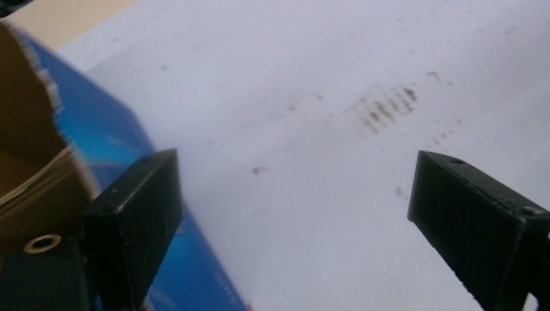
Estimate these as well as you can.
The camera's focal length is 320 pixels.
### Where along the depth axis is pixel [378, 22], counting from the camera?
13.9 inches

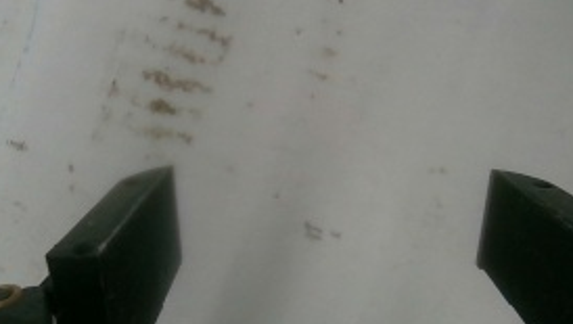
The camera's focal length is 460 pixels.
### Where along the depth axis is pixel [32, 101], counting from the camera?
7.2 inches

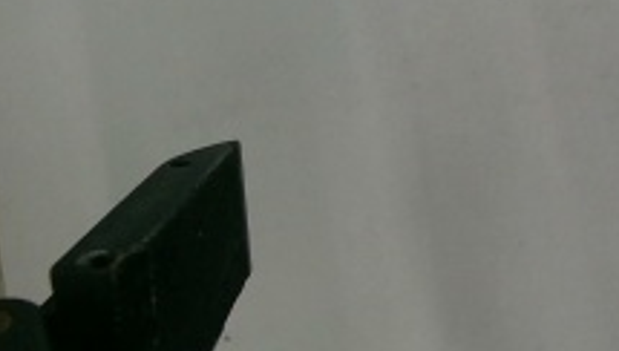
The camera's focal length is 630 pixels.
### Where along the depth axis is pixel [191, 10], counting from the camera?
8.1 inches

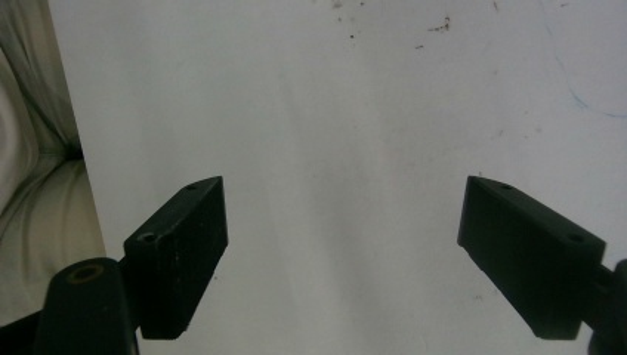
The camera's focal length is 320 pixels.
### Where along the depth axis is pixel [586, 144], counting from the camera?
7.3 inches

